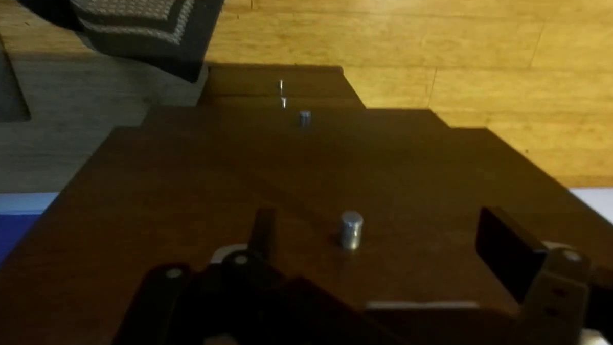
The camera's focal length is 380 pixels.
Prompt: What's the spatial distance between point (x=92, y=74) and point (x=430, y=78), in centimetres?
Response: 97.5

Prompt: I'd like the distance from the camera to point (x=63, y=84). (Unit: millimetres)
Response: 1060

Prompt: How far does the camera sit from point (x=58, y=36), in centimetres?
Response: 99.5

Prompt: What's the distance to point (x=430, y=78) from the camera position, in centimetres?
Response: 113.4

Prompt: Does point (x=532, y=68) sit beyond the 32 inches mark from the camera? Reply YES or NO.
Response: YES

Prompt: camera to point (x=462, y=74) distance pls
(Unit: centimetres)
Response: 114.1

